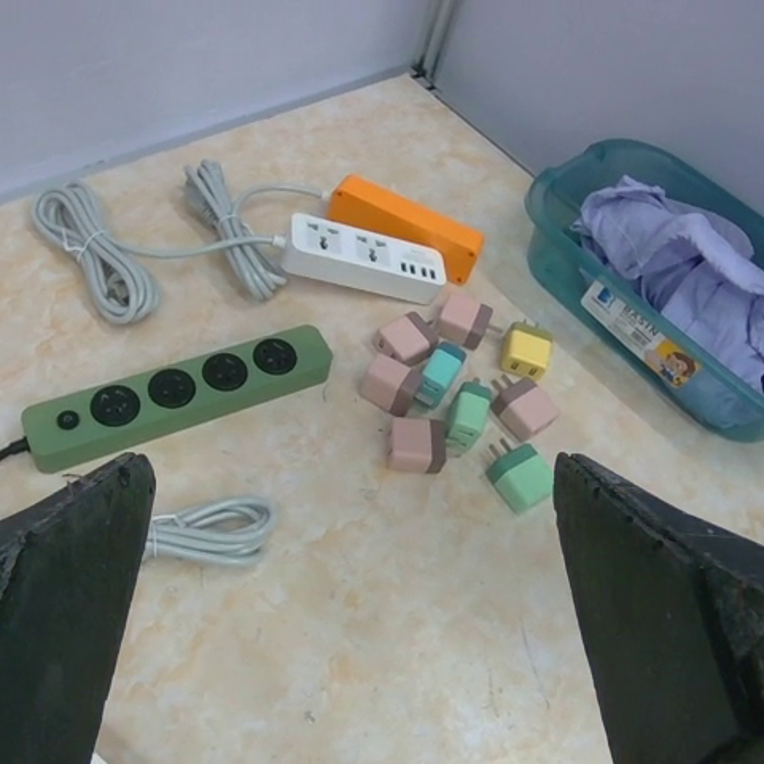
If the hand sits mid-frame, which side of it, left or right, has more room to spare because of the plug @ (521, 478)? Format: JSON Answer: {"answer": "left"}
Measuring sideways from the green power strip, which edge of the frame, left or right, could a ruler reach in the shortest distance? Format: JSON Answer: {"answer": "left"}
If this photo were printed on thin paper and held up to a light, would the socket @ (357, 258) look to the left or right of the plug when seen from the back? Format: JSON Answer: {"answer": "right"}
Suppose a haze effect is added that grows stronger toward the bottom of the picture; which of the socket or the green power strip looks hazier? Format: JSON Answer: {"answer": "the green power strip"}
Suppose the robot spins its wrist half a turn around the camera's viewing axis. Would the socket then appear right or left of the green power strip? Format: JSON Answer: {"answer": "left"}
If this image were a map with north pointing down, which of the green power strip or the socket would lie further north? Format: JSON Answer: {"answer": "the green power strip"}
